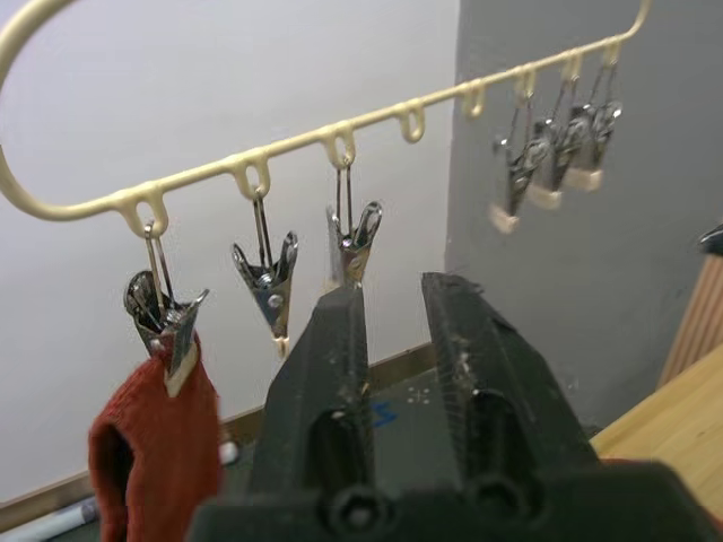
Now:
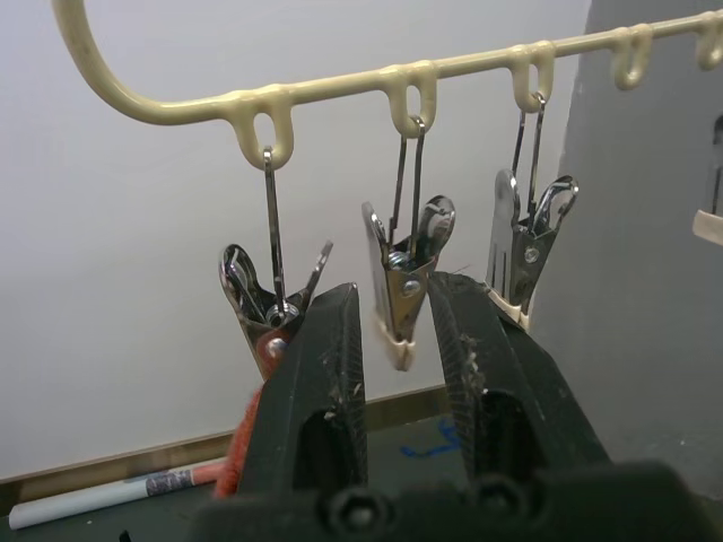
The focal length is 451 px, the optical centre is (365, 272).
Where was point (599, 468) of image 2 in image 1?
on the gripper
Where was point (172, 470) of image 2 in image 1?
hidden
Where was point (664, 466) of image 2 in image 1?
on the gripper
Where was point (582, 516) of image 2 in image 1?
on the gripper
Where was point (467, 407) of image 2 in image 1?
on the gripper
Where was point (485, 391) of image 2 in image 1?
on the gripper
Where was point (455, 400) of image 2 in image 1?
on the gripper
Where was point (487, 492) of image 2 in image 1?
on the gripper
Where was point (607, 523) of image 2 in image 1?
on the gripper
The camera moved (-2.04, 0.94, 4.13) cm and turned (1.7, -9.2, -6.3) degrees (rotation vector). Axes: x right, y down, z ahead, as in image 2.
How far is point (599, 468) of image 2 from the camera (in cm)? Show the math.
Match in image 1: it moves with the camera, so can't triangulate
Depth by eye ≈ 4.9 cm
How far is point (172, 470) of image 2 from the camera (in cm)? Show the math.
Match in image 1: hidden, so can't triangulate
Depth by eye ≈ 95.9 cm
